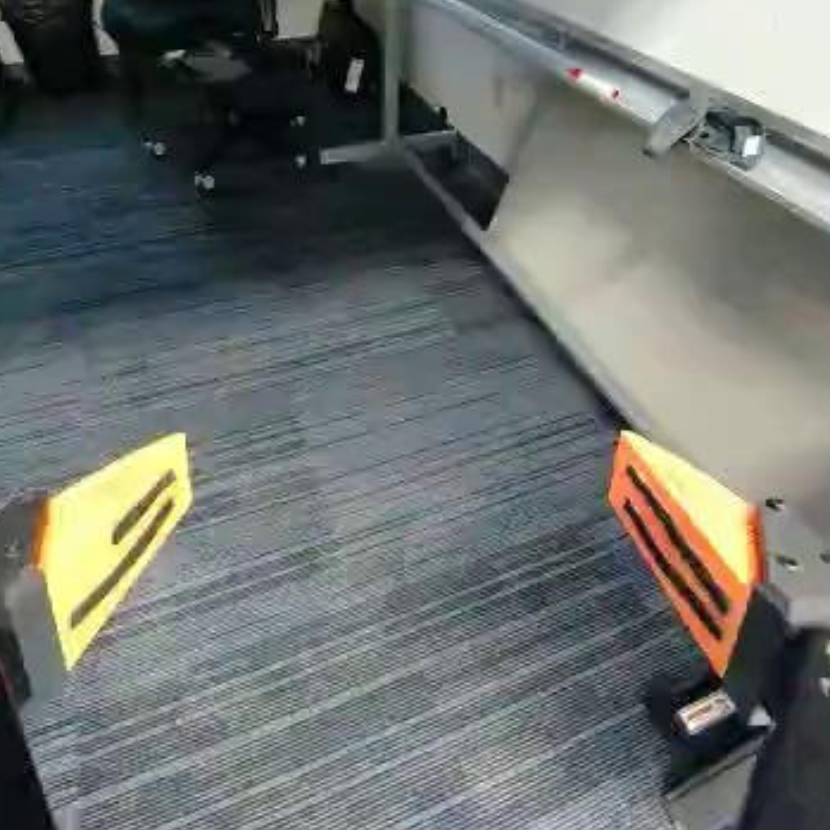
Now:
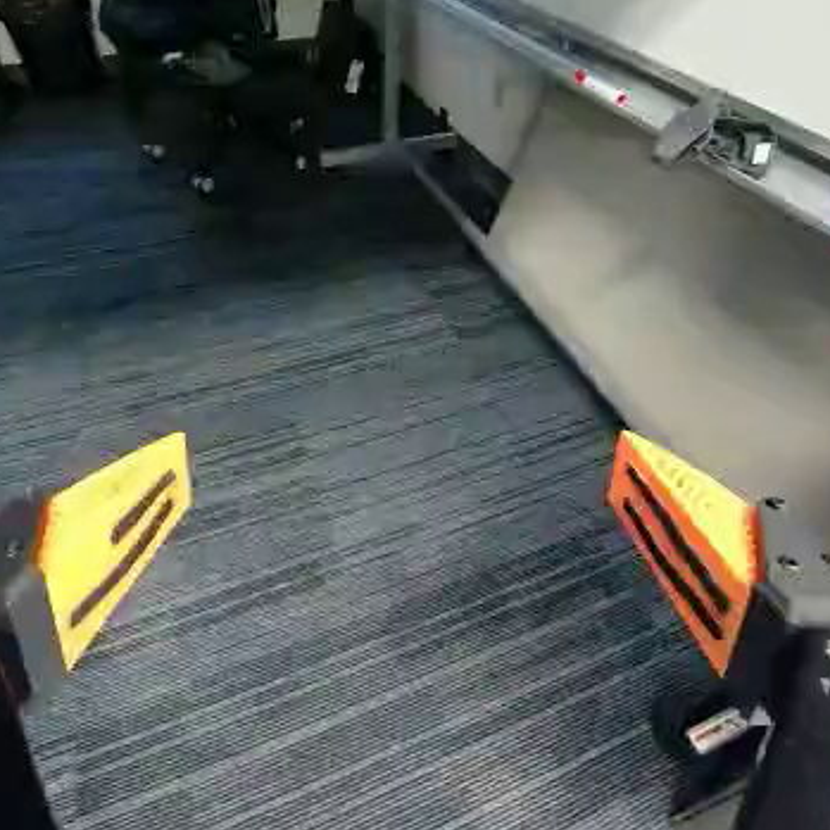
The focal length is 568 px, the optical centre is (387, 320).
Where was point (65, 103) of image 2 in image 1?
[67, 101]
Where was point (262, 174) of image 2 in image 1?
[263, 172]
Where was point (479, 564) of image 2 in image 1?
[476, 552]
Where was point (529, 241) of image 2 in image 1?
[527, 236]
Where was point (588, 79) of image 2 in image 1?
[583, 75]
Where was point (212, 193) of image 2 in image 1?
[213, 191]
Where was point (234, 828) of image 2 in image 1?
[235, 806]
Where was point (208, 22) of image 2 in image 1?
[209, 21]
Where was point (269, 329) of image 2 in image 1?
[270, 323]
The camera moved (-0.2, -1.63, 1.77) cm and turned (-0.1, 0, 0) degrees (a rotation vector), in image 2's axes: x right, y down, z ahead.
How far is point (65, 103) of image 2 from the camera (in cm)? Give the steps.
In image 1: (67, 101)
Lens distortion: small
Corrected for the turn = (67, 101) rotated by (0.1, 0, 0) degrees = (67, 100)
Shift in y = 100 - 103 = -3 px, too small to triangulate
Depth ≈ 256.1 cm
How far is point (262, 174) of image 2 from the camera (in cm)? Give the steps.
In image 1: (263, 172)
Lens distortion: small
Corrected for the turn = (263, 172) rotated by (0.1, 0, 0) degrees = (263, 171)
Shift in y = 171 - 174 = -3 px, too small to triangulate
Depth ≈ 208.4 cm
